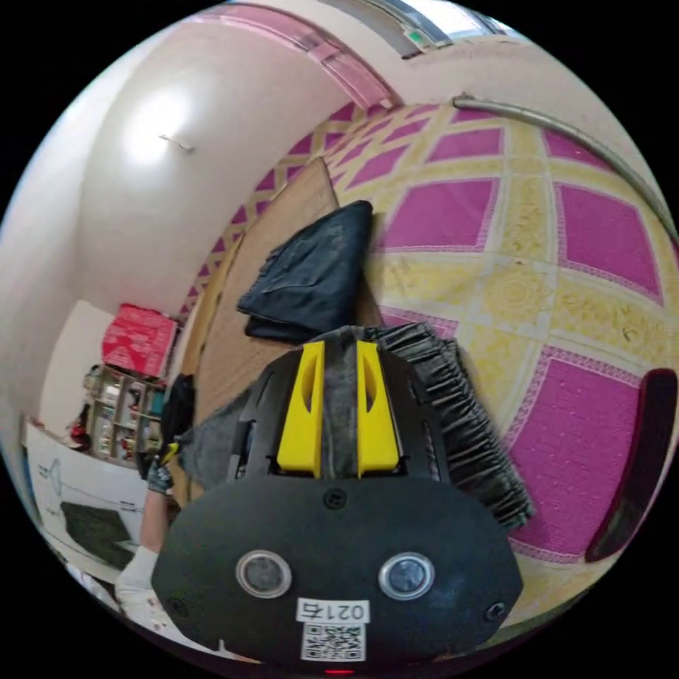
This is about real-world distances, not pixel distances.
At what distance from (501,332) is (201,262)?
6.933ft

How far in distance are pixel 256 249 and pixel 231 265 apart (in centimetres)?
40.8

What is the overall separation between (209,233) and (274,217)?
92.4cm

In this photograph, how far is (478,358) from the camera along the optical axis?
0.484 ft

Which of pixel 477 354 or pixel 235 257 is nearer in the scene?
pixel 477 354

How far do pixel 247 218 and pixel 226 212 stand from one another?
0.588 feet

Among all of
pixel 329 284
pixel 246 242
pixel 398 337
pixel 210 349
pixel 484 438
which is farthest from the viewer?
pixel 246 242

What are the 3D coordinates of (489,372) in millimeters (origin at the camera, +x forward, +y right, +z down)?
(138, 124, 21)

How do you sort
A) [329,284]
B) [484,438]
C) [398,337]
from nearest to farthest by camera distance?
[484,438]
[398,337]
[329,284]

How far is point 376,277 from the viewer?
256 millimetres

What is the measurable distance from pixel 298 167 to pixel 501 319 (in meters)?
1.527

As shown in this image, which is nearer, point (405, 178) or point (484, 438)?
point (484, 438)

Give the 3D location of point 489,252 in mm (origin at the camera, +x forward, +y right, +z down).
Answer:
(162, 158, -99)

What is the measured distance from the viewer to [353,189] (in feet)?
1.358

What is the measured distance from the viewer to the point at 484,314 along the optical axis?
0.504 feet

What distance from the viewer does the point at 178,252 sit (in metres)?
1.342

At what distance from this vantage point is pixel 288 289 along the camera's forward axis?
293mm

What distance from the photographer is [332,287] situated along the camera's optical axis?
245mm

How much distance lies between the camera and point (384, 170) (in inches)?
14.00

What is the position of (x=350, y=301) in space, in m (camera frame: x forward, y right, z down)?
(0.243, 0.014, -0.055)

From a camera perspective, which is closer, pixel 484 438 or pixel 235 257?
pixel 484 438

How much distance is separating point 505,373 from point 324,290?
0.217 metres

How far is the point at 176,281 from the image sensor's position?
62.26 inches
